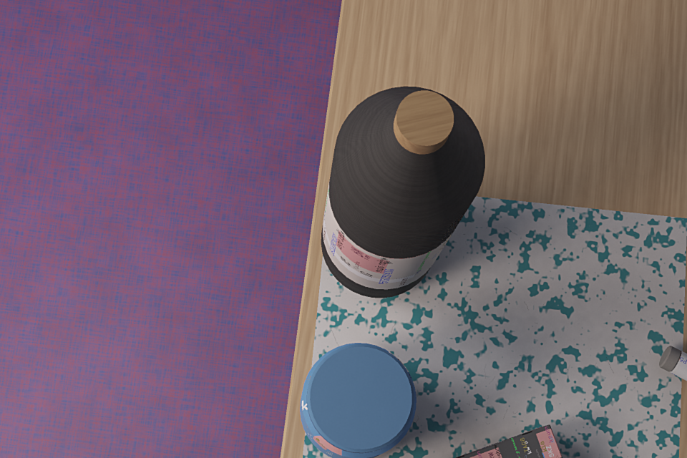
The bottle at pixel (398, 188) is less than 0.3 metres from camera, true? no
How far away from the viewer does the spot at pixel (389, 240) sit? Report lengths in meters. 0.744 metres
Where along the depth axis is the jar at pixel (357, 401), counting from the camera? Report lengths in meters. 0.825 metres
